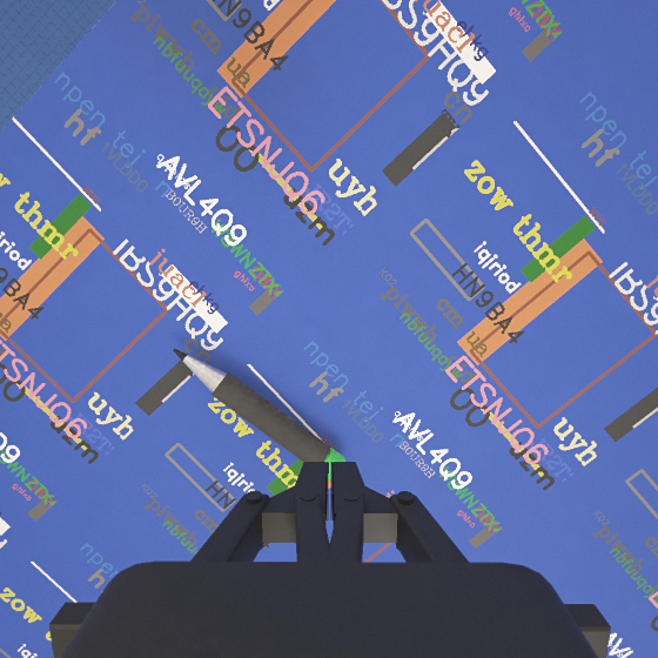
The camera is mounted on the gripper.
the marker lateral displacement relative to the gripper (millimeters; use signs: + is right): -38
point column 628, row 183 lateral displacement relative to the gripper (millimeters; count right as positive): 160
point column 148, row 405 lateral displacement relative to the gripper (millimeters; positive means right): -110
point column 58, row 262 lateral displacement relative to the gripper (millimeters; count right as positive): -157
